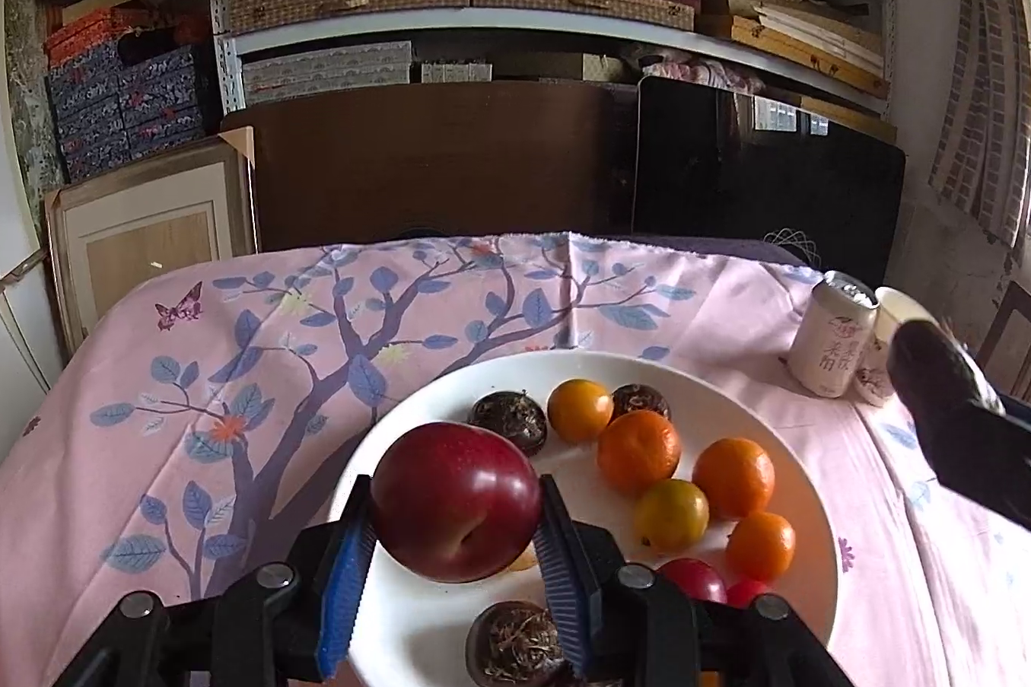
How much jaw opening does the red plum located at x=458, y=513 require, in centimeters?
Probably around 3.9 centimeters.

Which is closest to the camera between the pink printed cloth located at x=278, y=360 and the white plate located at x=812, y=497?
The white plate sits closer.

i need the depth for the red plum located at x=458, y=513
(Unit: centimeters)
9.4 centimeters from the camera.

